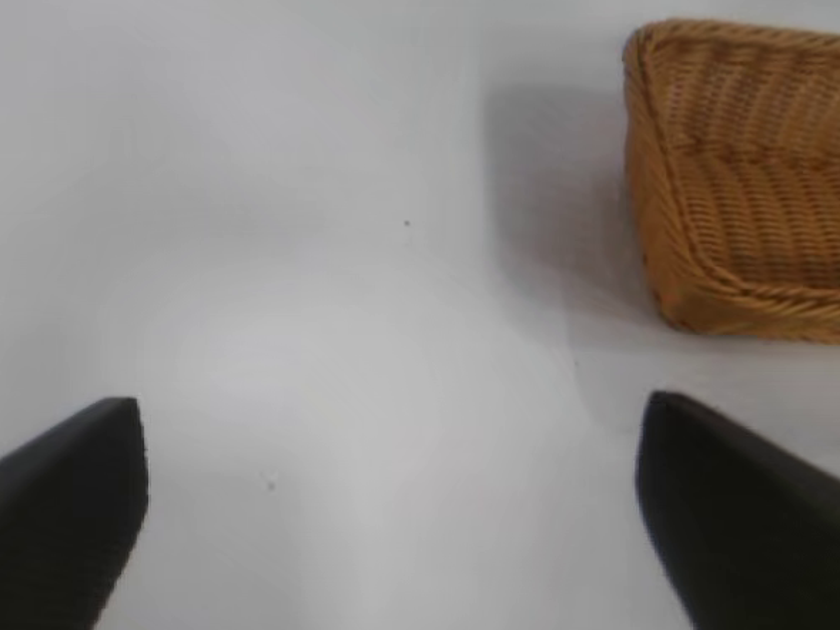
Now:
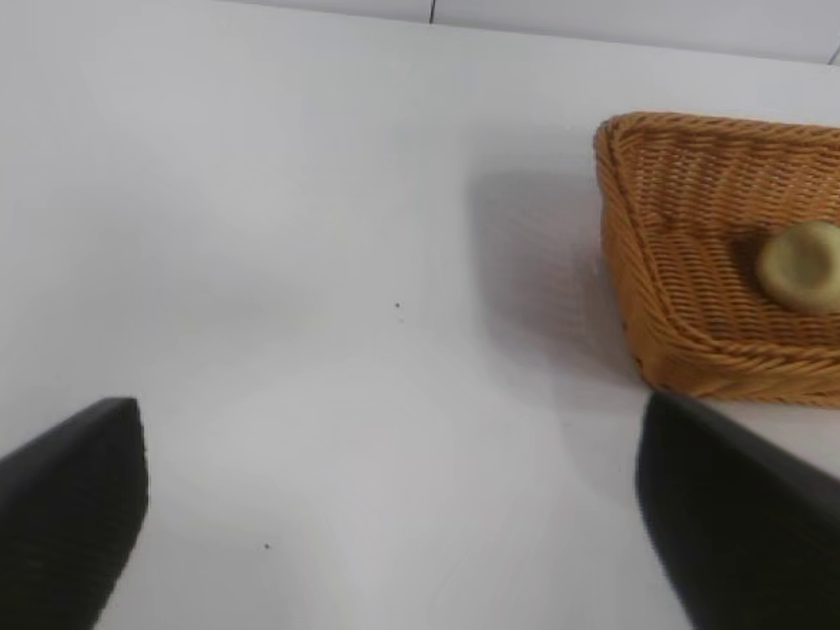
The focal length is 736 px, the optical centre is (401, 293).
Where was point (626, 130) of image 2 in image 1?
[660, 40]
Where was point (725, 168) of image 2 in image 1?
[763, 85]
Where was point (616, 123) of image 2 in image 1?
[650, 32]
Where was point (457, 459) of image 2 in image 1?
[462, 397]
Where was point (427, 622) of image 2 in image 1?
[428, 563]
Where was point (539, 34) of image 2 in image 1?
out of view
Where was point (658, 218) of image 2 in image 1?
[686, 140]
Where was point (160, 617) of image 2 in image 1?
[157, 556]
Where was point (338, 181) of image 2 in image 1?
[342, 94]
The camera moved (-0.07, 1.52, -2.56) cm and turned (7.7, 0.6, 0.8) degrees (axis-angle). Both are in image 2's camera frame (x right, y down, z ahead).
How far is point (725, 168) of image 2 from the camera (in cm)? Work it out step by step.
Match in image 1: (763, 85)
Lens distortion: small
Without the rotation = (763, 85) rotated by (-7.7, -0.6, -0.8) degrees = (741, 185)
Disparity in y = 185 - 168 = 17 px
Pixels from centre = 185 - 293 = -108 px
Depth = (focal length * move down - pixels from centre * move ahead) / disparity = (736 * 1.52 - (-108) * (-2.56)) / 17 = (1118.72 - 276.48) / 17 = 842.24 / 17 = 49.5 cm
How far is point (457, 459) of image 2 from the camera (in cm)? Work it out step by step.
Match in image 1: (462, 397)
Lens distortion: small
Without the rotation = (462, 397) rotated by (-7.7, -0.6, -0.8) degrees = (458, 499)
Disparity in y = 499 - 459 = 40 px
Pixels from centre = 499 - 293 = 206 px
Depth = (focal length * move down - pixels from centre * move ahead) / disparity = (736 * 1.52 - 206 * (-2.56)) / 40 = (1118.72 - (-527.36)) / 40 = 1646.08 / 40 = 41.2 cm
